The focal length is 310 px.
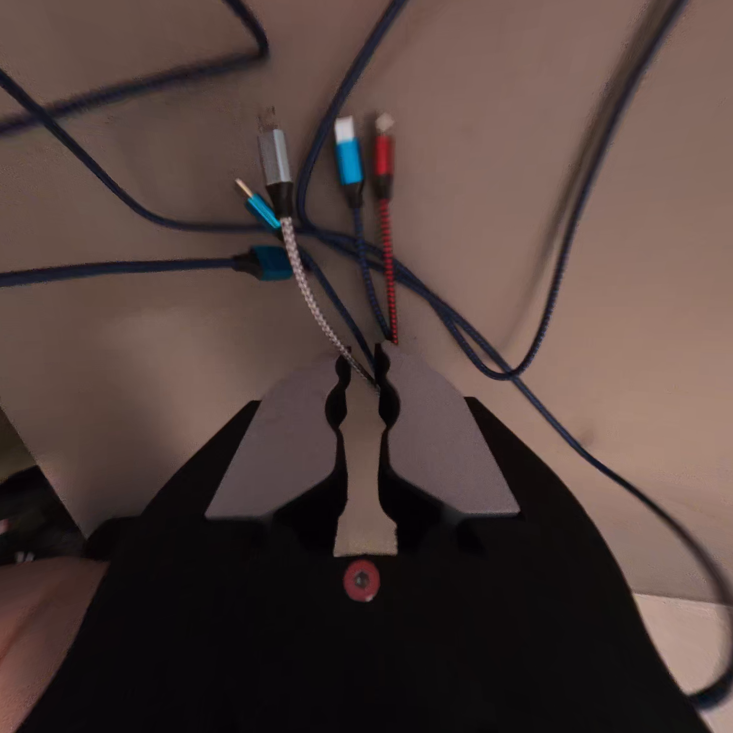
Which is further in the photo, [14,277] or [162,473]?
[162,473]

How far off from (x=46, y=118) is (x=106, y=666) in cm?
16.3

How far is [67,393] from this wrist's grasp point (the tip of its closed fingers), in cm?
20.9

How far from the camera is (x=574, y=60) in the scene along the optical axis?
0.10 m

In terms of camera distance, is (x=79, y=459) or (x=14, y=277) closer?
(x=14, y=277)

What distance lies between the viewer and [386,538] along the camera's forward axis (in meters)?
0.20

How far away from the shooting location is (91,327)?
0.597 ft

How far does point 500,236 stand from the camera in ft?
0.42

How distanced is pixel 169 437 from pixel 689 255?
0.28 m

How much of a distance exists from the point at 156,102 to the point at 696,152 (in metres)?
0.21

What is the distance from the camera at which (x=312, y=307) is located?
116mm

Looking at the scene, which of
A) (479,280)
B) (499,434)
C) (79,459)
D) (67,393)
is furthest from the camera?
(79,459)

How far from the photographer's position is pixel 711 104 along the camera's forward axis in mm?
103

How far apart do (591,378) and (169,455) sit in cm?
25.3

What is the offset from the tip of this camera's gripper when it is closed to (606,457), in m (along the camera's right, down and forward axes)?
(0.121, 0.052, 0.009)

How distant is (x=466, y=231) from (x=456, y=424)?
0.09 meters

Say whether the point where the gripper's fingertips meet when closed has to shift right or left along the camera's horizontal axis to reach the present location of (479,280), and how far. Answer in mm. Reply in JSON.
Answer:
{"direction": "right", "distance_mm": 51}

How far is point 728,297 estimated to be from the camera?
0.397 ft

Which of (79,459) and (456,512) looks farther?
(79,459)

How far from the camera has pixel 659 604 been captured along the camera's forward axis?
17.5 cm

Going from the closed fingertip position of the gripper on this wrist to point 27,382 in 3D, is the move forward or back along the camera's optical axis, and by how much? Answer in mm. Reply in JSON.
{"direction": "forward", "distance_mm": 63}

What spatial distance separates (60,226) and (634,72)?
0.844ft

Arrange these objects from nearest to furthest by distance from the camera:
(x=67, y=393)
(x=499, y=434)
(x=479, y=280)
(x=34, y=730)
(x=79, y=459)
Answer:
(x=34, y=730) < (x=499, y=434) < (x=479, y=280) < (x=67, y=393) < (x=79, y=459)

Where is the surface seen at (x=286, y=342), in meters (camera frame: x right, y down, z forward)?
(-0.042, -0.013, 0.163)

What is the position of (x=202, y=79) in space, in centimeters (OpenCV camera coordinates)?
(-6.7, -11.8, 12.7)

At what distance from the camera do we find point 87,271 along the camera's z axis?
11.9 centimetres

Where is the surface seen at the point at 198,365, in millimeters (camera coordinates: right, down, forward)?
(-97, -1, 178)
